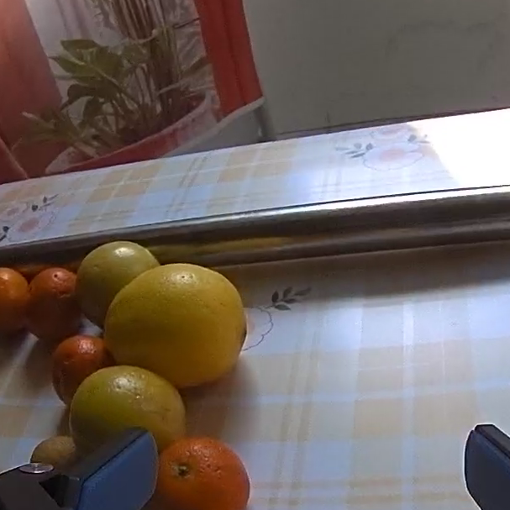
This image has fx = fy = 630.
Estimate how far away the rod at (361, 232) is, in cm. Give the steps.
Physical size ≈ 2.7 cm
Edge pixels: (358, 199), (363, 252)
Apparent size = sqrt((363 - 358)^2 + (252 - 199)^2) = 53 px
Depth = focal length * physical size / apparent size = 630 * 2.7 / 53 = 32.1 cm
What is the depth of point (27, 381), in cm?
31.2
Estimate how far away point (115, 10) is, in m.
0.958
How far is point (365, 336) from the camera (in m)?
0.287
